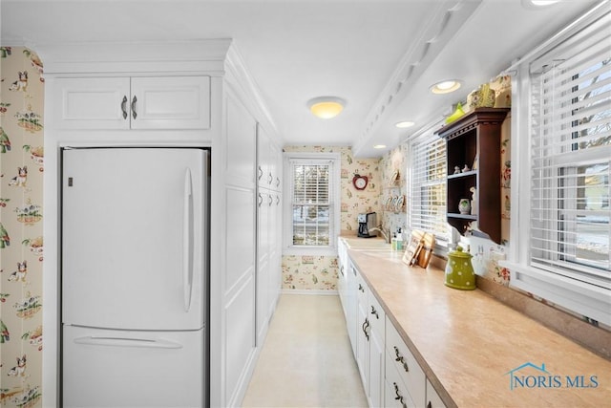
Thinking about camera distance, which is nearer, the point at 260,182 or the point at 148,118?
the point at 148,118

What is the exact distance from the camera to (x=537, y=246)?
124 cm

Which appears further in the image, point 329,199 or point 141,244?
point 329,199

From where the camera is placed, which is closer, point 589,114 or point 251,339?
point 589,114

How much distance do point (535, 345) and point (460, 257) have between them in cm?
68

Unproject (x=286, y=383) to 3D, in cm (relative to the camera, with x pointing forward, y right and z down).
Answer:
(215, -15, 143)

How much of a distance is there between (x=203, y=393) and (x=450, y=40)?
85.0 inches

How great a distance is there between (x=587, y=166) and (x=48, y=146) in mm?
2662

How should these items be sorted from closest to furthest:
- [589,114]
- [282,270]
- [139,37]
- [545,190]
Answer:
[589,114] < [545,190] < [139,37] < [282,270]

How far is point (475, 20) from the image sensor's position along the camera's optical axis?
99cm

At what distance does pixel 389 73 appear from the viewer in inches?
72.7

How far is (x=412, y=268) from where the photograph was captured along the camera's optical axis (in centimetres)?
210

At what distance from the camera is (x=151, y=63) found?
154cm

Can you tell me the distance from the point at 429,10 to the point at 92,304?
233 cm

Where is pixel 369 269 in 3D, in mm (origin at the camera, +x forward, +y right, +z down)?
(2033, 485, 496)

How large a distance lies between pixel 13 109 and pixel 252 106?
1.42 m

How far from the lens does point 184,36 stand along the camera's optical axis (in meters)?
1.46

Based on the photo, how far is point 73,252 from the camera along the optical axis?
1560 mm

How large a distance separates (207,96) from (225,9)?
17.6 inches

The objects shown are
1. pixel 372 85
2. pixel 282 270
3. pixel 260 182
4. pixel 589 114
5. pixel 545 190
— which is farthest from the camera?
pixel 282 270

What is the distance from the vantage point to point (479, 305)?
135cm

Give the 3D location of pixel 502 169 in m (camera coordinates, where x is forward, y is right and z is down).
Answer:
(1.41, 1.03, -0.18)

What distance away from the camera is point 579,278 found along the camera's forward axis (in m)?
1.03
